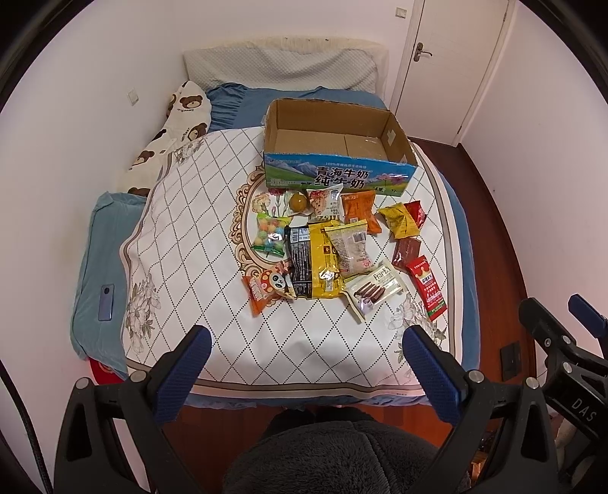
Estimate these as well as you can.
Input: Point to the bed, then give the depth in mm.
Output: (x=114, y=266), 700 mm
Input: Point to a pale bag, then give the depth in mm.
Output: (x=352, y=247), 463 mm
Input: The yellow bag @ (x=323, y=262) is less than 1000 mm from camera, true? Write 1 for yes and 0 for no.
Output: 1
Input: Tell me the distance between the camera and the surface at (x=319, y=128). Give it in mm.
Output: 598
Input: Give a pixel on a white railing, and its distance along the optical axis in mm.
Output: No white railing in view
